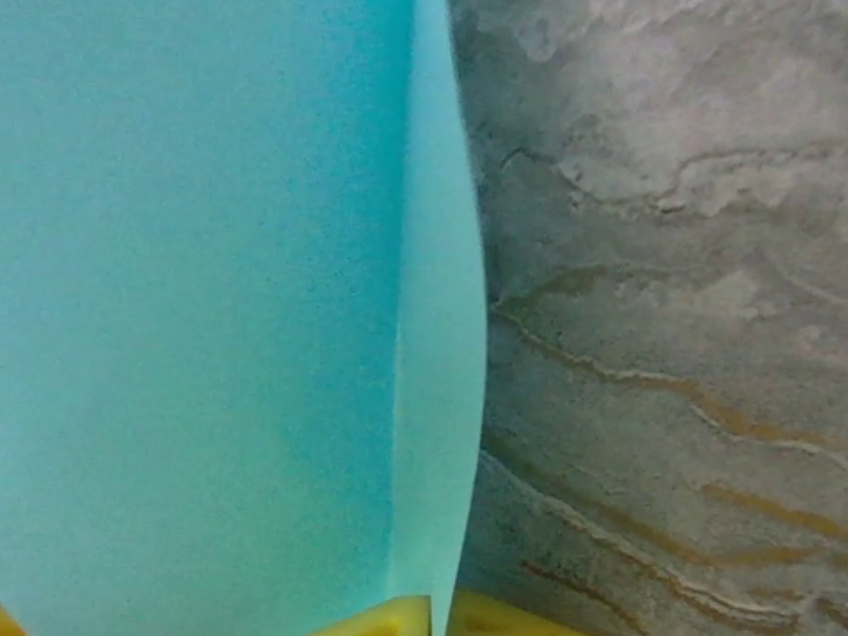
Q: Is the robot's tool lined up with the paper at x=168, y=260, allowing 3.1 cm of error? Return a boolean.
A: false
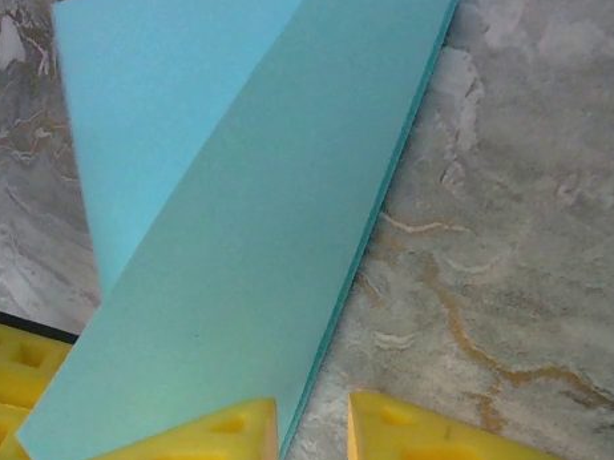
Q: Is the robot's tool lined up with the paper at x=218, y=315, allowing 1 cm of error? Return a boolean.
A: false
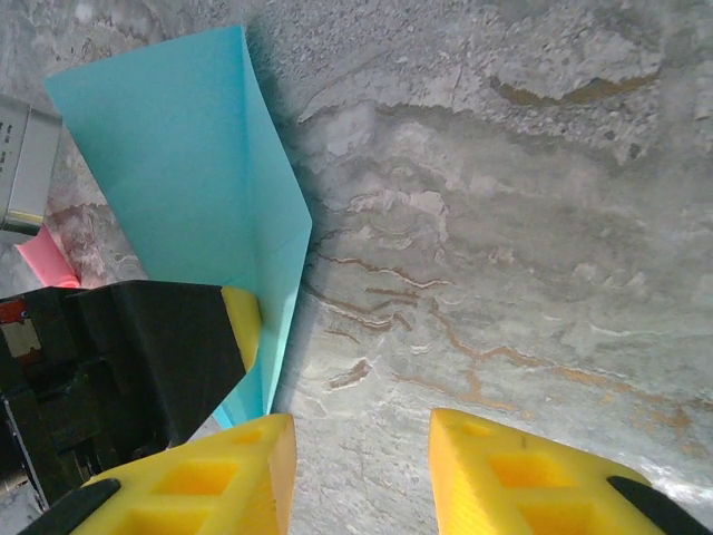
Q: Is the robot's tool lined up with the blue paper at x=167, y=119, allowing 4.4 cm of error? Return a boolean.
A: false
